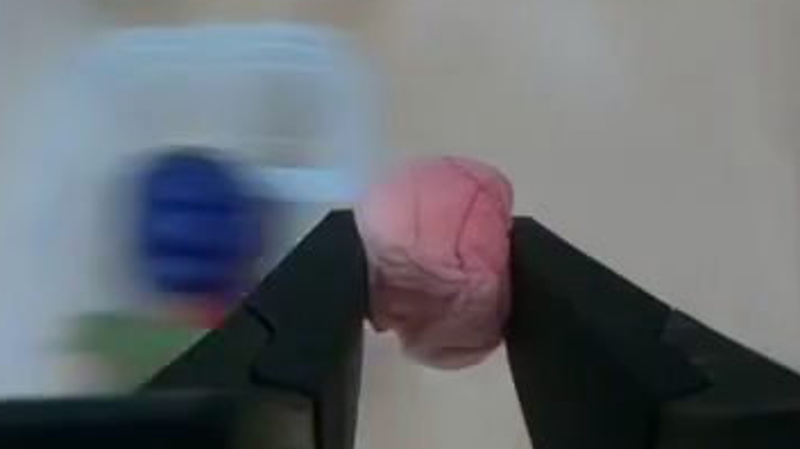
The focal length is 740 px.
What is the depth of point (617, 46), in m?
0.241
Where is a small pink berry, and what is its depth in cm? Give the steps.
Position in the image: (438, 264)
Opposite edges: (433, 157), (433, 366)
Size in pixels = 366 - 157 = 209 px
True size ~ 2.8 cm
Depth = focal length * true size / size in pixels = 740 * 2.8 / 209 = 9.9 cm
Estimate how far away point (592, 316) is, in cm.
7.3
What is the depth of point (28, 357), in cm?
28.5
